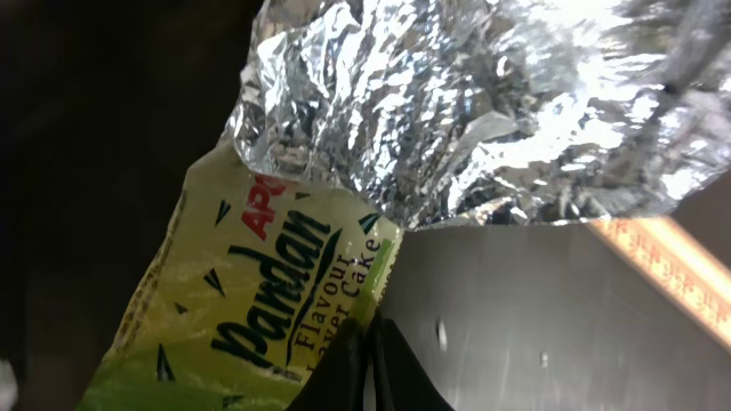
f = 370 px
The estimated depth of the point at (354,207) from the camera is 3in.
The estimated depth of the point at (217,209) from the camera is 3in.
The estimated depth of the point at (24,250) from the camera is 4in.
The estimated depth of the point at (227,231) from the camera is 3in.
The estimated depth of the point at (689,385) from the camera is 4in.
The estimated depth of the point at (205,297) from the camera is 3in.
